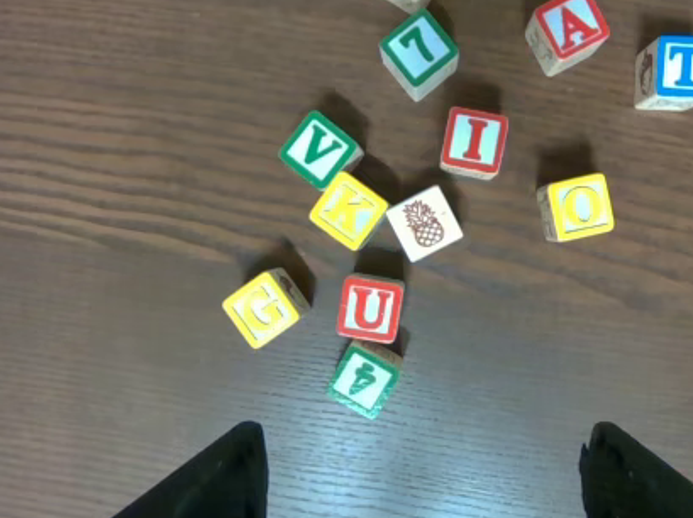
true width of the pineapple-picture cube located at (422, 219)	3.0 centimeters.
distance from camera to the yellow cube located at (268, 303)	28.2 centimeters.
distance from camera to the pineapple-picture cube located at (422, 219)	27.8 centimeters.
